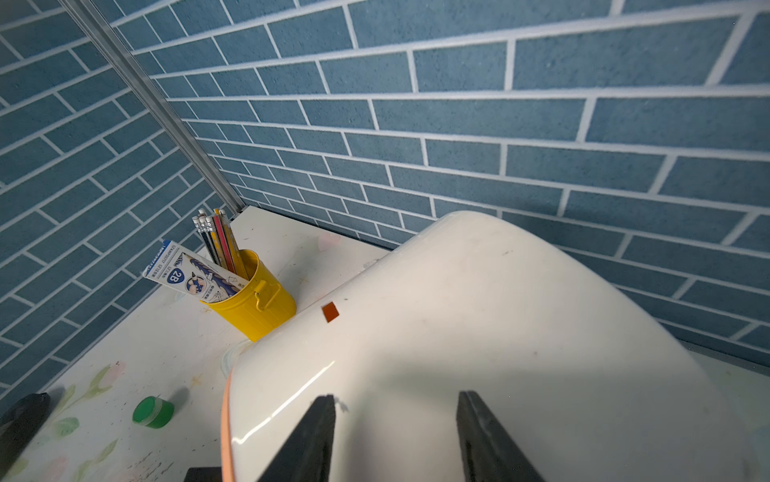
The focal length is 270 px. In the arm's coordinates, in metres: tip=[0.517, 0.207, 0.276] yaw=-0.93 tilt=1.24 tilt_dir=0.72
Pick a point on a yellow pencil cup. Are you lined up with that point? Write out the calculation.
Yellow pencil cup: at (260, 307)
Going straight down, the gripper lands at: (395, 411)
Error right in the image ≈ -0.235 m
Error up in the image ≈ 0.184 m
Image right, in the arm's axes = (cos(yaw), sin(yaw)) = (cos(-0.93), sin(-0.93)) = (0.598, -0.802)
Image up, in the arm's axes = (-sin(yaw), cos(yaw)) = (0.802, 0.598)
Move = error right × image right + error up × image up = -0.235 × (0.598, -0.802) + 0.184 × (0.802, 0.598) = (0.007, 0.299) m
Goal = tip + move = (0.517, 0.207) + (0.007, 0.299) = (0.524, 0.506) m
Length of the move = √(0.007² + 0.299²) = 0.299 m
Lined up (within 0.02 m)? 0.299 ≥ 0.02, so no
